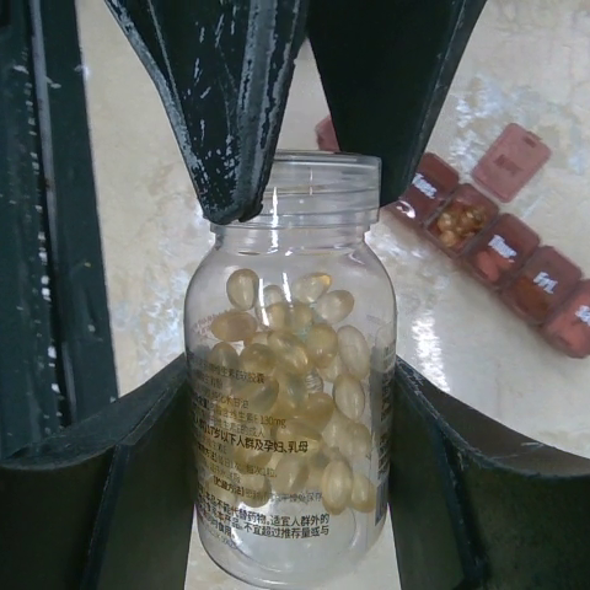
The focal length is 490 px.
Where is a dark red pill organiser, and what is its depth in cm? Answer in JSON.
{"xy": [531, 277], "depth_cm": 26.6}
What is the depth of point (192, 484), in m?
0.12
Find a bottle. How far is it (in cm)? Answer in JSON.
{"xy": [291, 310], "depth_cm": 9.9}
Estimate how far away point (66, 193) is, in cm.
33.9
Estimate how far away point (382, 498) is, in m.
0.11
